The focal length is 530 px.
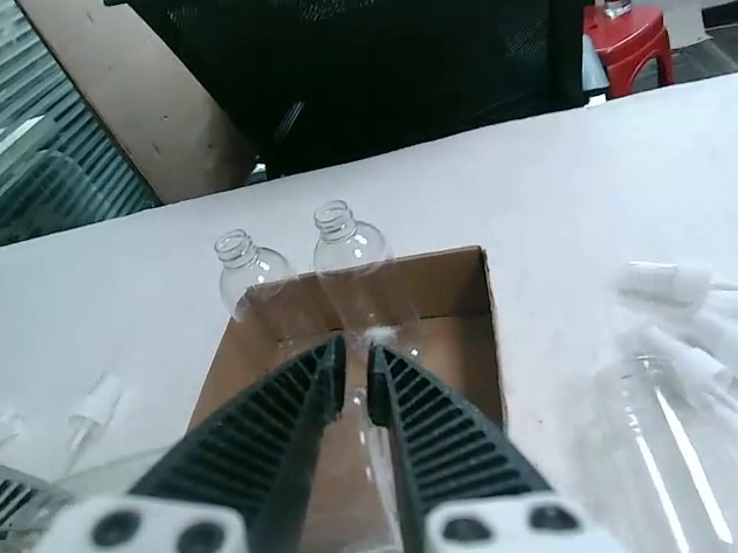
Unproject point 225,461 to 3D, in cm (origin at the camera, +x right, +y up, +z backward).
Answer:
(-2.5, -3.2, -9.2)

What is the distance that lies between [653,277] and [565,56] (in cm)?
44.7

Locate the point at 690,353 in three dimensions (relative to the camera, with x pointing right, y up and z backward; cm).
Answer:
(16.2, -3.9, -26.3)

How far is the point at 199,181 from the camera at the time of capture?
1685mm

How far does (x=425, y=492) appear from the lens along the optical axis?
0.275 ft

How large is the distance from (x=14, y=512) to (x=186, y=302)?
0.33 meters

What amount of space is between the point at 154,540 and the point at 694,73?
2.13 meters

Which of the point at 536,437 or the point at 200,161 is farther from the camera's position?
the point at 200,161

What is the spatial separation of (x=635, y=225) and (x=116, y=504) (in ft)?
1.17

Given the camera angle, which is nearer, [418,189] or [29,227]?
[418,189]

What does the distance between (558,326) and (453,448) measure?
0.24 metres

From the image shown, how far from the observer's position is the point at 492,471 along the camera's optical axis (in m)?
0.09

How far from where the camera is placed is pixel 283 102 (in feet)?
2.30

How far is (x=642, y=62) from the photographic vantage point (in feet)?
4.35

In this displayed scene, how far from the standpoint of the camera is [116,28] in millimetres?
1402

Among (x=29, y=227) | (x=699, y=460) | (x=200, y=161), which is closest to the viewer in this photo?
(x=699, y=460)

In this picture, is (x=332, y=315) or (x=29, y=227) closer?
(x=332, y=315)

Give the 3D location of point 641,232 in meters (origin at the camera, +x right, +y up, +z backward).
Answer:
(0.180, 0.029, -0.346)

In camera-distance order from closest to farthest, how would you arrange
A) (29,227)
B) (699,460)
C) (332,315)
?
(699,460) → (332,315) → (29,227)

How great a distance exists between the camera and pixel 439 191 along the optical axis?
0.46 meters

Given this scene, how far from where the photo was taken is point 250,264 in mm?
279

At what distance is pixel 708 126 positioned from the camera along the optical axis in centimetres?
40.0

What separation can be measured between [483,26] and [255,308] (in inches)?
19.55
